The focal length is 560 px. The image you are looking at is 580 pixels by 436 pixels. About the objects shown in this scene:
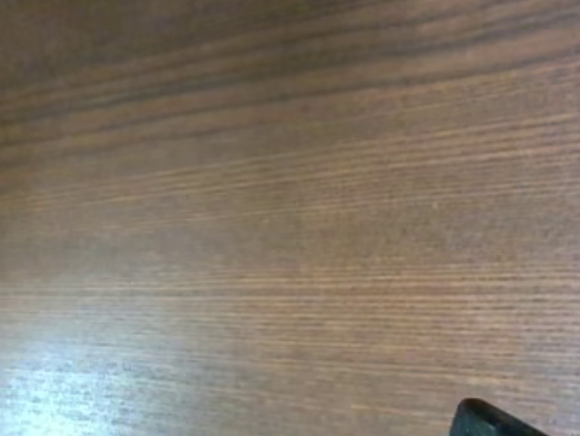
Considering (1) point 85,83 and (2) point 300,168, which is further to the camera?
(1) point 85,83

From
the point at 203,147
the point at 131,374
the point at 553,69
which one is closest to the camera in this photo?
the point at 553,69

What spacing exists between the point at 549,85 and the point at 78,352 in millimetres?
233

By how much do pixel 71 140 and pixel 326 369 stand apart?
157 mm

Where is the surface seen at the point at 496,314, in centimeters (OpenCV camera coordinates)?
(6.8, 3.3, 20.5)

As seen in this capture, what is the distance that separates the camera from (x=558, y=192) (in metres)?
0.194

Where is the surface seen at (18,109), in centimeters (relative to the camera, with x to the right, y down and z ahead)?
(-13.9, -5.6, 26.7)

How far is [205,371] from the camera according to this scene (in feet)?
0.814

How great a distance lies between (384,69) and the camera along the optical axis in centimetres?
20.6

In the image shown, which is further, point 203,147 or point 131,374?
point 131,374

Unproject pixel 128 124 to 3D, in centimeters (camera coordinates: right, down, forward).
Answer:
(-7.3, -4.2, 24.5)

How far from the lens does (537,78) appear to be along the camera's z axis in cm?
19.1

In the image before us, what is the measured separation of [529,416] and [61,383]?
21.7 cm

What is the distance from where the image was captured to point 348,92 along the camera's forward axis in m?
0.211

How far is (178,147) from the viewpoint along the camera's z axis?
0.237 metres

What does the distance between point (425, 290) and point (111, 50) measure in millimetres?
166

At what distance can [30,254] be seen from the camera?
0.277 m

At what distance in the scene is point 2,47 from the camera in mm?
265

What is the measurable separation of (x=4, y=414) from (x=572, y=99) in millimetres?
315

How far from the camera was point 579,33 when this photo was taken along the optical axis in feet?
0.611

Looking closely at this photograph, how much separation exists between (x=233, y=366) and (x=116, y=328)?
6.4 cm

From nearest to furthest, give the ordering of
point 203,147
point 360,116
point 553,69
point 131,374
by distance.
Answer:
point 553,69, point 360,116, point 203,147, point 131,374

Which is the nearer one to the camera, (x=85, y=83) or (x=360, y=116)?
(x=360, y=116)
